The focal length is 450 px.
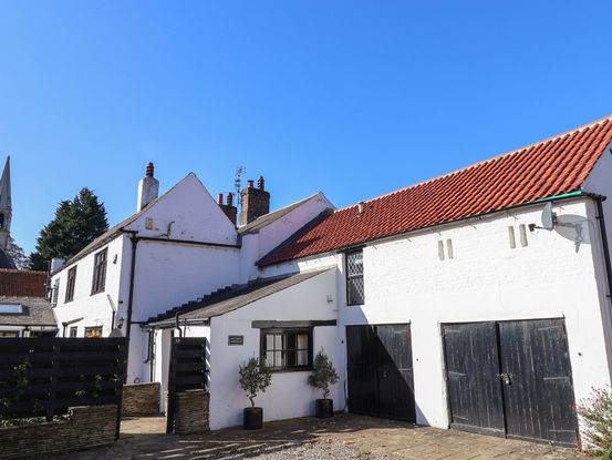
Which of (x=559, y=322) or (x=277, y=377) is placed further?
(x=277, y=377)

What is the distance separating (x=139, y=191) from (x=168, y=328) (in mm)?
8986

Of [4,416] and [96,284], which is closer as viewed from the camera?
[4,416]

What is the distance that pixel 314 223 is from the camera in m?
20.3

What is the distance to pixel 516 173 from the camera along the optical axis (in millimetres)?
11984

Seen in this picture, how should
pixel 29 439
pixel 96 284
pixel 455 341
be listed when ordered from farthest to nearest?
pixel 96 284 → pixel 455 341 → pixel 29 439

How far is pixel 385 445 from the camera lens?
9502 mm

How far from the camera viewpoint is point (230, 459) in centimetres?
875

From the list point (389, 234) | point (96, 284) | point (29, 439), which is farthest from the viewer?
point (96, 284)

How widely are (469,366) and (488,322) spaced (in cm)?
117

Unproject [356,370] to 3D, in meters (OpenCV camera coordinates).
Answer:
(1.51, 4.14, 13.26)

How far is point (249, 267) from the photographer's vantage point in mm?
18862

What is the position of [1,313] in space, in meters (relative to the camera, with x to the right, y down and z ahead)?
(-14.79, 4.04, 22.42)

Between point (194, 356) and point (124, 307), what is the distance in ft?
19.3

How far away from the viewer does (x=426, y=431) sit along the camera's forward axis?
1059 centimetres

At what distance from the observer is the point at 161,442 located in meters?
10.1

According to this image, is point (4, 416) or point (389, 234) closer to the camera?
point (4, 416)

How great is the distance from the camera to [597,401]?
27.1ft

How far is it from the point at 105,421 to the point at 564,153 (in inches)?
495

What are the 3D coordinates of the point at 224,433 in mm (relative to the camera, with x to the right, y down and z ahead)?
(-1965, 4915, 10969)

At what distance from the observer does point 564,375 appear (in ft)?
29.0

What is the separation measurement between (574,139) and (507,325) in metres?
5.68

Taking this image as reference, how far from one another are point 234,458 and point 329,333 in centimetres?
571
